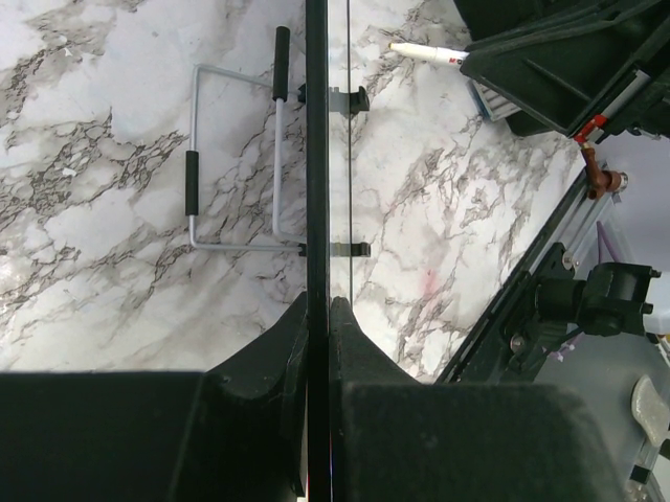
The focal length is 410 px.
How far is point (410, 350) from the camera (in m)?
0.472
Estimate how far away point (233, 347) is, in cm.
35.6
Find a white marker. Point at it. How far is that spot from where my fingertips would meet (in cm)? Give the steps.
Where the fingertips would meet: at (320, 307), depth ~ 14.9 cm
White marker: at (443, 56), depth ~ 25.8 cm
Forward = object depth - fingertip depth = 25.8 - 14.9 = 10.9 cm
Right of the fingertips ~ 7.3 cm
Down from the fingertips ~ -14.5 cm
Total distance = sqrt(forward**2 + right**2 + down**2) = sqrt(10.9**2 + 7.3**2 + (-14.5)**2) = 19.6 cm
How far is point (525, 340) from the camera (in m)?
0.580
